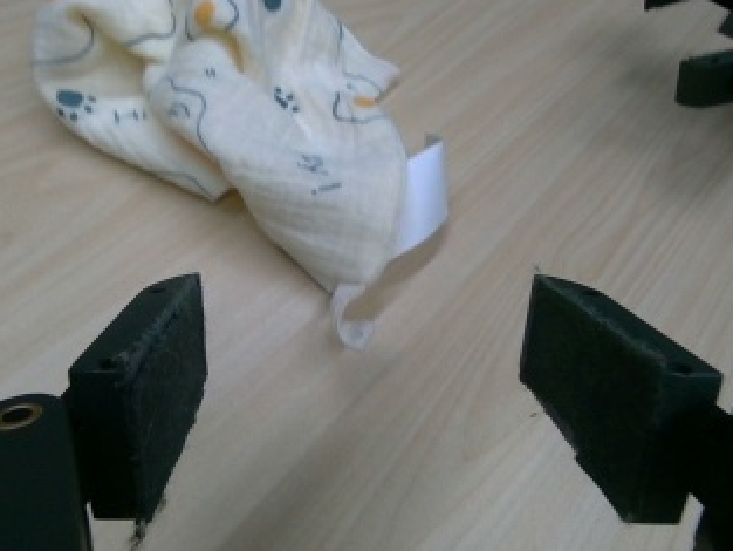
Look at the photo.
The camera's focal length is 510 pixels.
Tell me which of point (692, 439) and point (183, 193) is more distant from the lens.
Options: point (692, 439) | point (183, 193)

point (183, 193)

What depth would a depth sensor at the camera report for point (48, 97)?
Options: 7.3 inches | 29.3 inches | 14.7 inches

7.3 inches

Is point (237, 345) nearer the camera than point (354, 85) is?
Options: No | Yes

Yes

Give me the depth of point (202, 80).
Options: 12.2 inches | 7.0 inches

7.0 inches

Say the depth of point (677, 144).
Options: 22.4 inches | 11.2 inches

11.2 inches

